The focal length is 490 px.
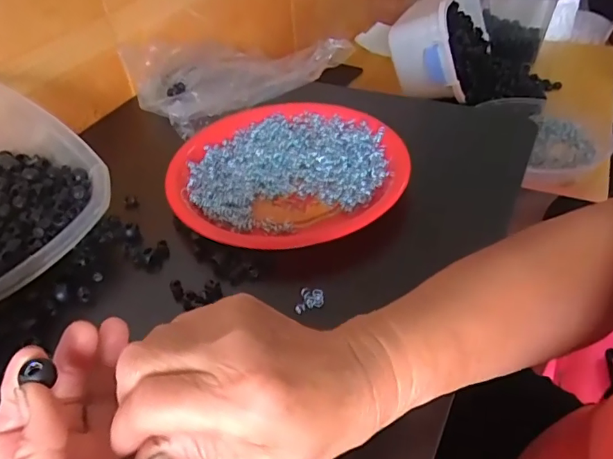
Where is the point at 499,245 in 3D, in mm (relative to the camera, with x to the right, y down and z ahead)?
(129, 11, 332)

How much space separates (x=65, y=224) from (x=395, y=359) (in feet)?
0.96

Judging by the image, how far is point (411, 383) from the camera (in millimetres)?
246

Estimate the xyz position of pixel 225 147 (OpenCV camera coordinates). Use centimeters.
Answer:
(-8.8, -8.9, 52.6)

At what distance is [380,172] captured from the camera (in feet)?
1.56

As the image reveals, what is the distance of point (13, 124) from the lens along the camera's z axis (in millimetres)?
450

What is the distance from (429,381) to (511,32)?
1.18m

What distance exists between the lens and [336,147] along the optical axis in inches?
20.42

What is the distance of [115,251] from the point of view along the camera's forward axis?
0.45 m

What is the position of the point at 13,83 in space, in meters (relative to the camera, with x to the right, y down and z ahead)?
(-0.321, -0.160, 0.522)

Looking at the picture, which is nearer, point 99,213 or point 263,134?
point 99,213

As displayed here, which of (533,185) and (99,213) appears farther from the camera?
(533,185)

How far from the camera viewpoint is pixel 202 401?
0.19 meters

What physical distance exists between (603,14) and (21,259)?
211.2 centimetres

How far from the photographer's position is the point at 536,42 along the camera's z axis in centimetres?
117.9

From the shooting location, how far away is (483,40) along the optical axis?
1094mm

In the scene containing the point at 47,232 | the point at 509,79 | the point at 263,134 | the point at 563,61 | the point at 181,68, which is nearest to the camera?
the point at 47,232

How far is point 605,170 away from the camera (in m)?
0.78

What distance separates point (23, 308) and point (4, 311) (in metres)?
0.01

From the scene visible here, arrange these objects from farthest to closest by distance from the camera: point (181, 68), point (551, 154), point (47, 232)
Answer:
point (551, 154) > point (181, 68) > point (47, 232)

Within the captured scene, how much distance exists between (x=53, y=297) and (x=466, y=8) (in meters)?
1.03

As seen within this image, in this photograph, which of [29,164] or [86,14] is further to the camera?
[86,14]

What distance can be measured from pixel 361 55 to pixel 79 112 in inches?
30.05
